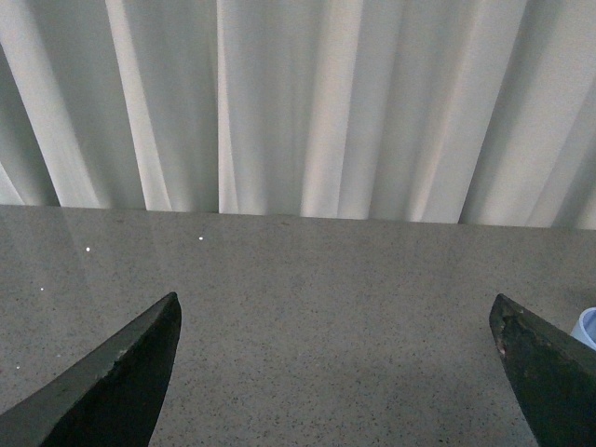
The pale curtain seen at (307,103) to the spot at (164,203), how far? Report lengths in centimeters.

31.2 centimeters.

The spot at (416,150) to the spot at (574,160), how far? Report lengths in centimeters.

25.9 centimeters.

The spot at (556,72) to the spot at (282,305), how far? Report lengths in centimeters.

50.5 centimeters.

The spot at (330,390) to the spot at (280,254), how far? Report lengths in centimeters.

24.8 centimeters.

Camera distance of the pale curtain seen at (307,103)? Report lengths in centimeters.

59.2 centimeters.

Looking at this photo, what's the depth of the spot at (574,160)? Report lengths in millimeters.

612 millimeters.

